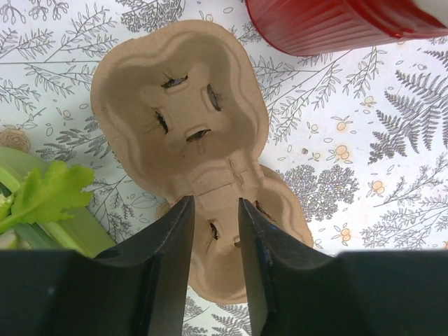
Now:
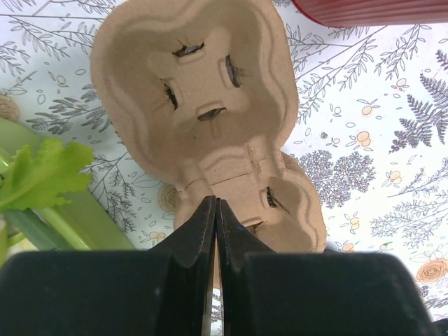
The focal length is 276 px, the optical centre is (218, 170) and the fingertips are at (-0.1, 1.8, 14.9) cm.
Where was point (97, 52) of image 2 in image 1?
[95, 85]
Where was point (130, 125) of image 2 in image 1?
[124, 145]
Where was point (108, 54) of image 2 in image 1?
[104, 86]
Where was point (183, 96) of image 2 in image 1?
[172, 122]
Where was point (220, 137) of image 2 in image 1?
[205, 153]
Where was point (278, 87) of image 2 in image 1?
[249, 105]
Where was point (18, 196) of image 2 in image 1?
[27, 211]
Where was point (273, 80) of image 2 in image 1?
[244, 99]
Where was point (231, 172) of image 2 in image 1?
[216, 183]
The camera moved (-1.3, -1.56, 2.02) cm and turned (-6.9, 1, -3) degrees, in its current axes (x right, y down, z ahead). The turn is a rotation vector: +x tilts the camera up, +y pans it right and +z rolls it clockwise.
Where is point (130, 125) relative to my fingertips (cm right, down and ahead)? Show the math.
Match in image 1: (124, 145)
Lens distortion: small
Corrected for the turn = (124, 145) rotated by (6.9, -1, 3) degrees = (119, 106)
Parallax in y = 106 − 125 = -19 px
Pixels from centre = 106 − 170 = -64 px
Depth = (focal length × move down − pixels from centre × move ahead) / parallax = (276 × (-1.56) − (-64) × 2.02) / (-19) = (-430.56 − (-129.28)) / (-19) = -301.28 / (-19) = 15.9 cm
Right of the camera = (x − centre x) × depth / focal length = (130 − 218) × 15.9 / 276 = -5.1 cm
Down from the camera = (y − centre y) × depth / focal length = (125 − 170) × 15.9 / 276 = -2.6 cm
From the fingertips = (right, down, depth) − fingertips = (-5.1, -2.6, 15.9) − (-0.1, 1.8, 14.9) = (-5.0, -4.4, 1.0) cm
Between the fingers? no
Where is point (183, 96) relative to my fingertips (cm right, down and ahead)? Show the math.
Match in image 1: (172, 122)
Lens distortion: small
Corrected for the turn = (172, 122) rotated by (6.9, -1, 3) degrees = (169, 84)
Parallax in x = 169 − 183 = -14 px
Pixels from centre = 169 − 218 = -49 px
Depth = (focal length × move right − pixels from centre × move ahead) / parallax = (276 × (-1.3) − (-49) × 2.02) / (-14) = (-358.8 − (-98.98)) / (-14) = -259.82 / (-14) = 18.6 cm
Right of the camera = (x − centre x) × depth / focal length = (183 − 218) × 18.6 / 276 = -2.4 cm
Down from the camera = (y − centre y) × depth / focal length = (96 − 170) × 18.6 / 276 = -5.0 cm
From the fingertips = (right, down, depth) − fingertips = (-2.4, -5.0, 18.6) − (-0.1, 1.8, 14.9) = (-2.3, -6.8, 3.7) cm
Between the fingers? no
